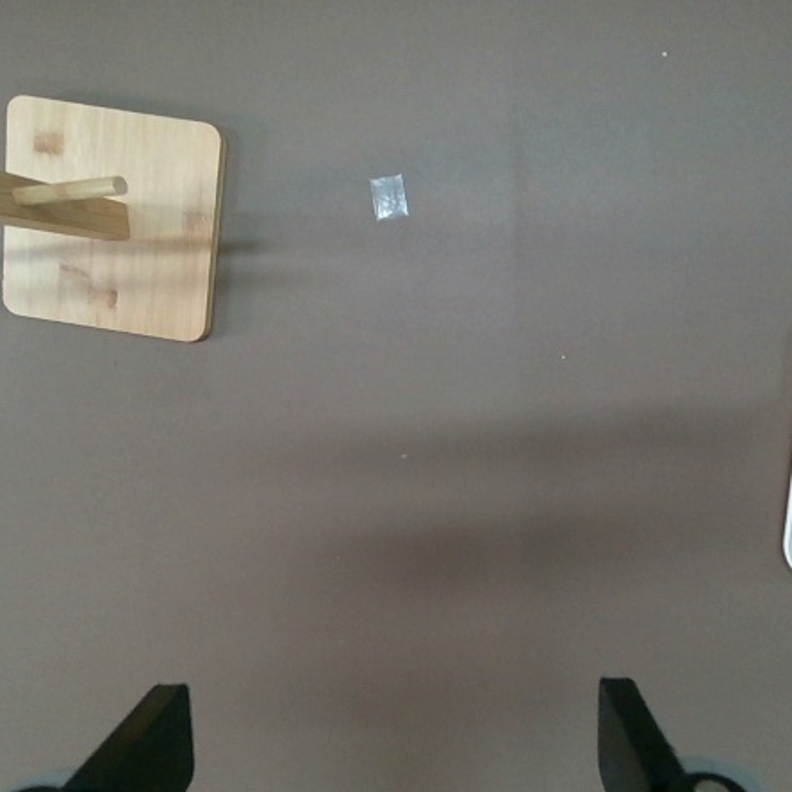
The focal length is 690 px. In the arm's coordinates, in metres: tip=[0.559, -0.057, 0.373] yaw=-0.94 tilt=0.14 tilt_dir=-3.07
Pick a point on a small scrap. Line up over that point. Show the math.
Small scrap: pixel (389, 198)
Where the gripper would land: (466, 413)
Error right in the image ≈ -0.054 m
Error up in the image ≈ 0.161 m
Image right, in the arm's axes = (cos(yaw), sin(yaw)) = (cos(-0.94), sin(-0.94)) = (0.590, -0.808)
Image up, in the arm's axes = (-sin(yaw), cos(yaw)) = (0.808, 0.590)
Move = error right * image right + error up * image up = -0.054 * (0.590, -0.808) + 0.161 * (0.808, 0.590) = (0.098, 0.139) m
Target = tip + move = (0.559, -0.057) + (0.098, 0.139) = (0.657, 0.082) m
Length of the move = sqrt(0.098^2 + 0.139^2) = 0.170 m
Already lined up (within 0.02 m)? 0.170 >= 0.02, so no
